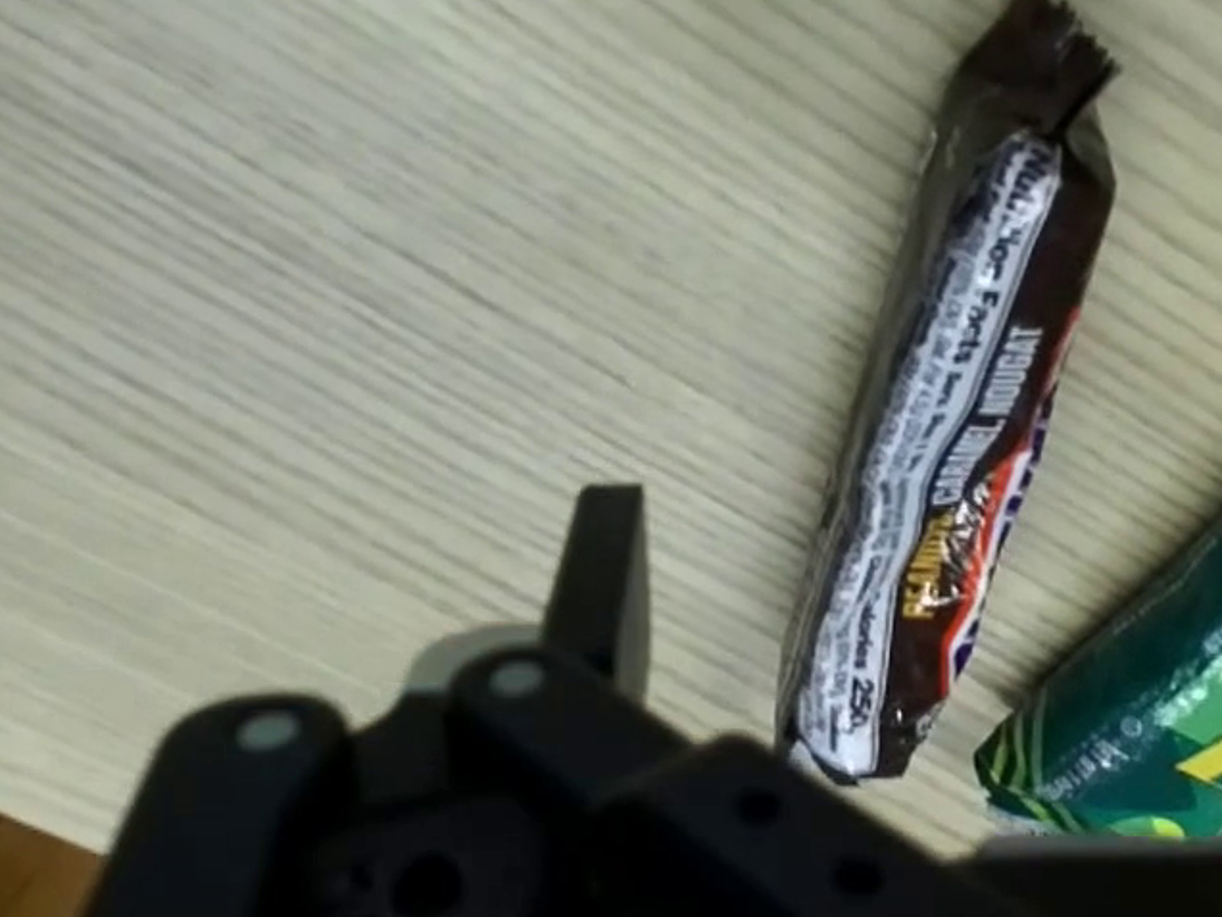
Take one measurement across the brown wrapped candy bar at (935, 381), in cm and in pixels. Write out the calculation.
True size ≈ 2.9 cm
Opposite edges: (867, 361), (1052, 416)
Size in the image = √((1052 - 867)² + (416 - 361)²) = 193 px
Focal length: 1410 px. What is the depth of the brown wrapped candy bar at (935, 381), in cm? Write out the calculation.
Depth = focal length × true size / size in the image = 1410 × 2.9 / 193 = 21.2 cm
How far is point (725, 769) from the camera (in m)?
0.097
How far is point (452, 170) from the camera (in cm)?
21.6
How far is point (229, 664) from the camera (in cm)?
26.6
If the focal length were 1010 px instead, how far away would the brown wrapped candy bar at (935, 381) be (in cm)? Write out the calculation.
Depth = focal length × true size / size in the image = 1010 × 2.9 / 193 = 15.2 cm
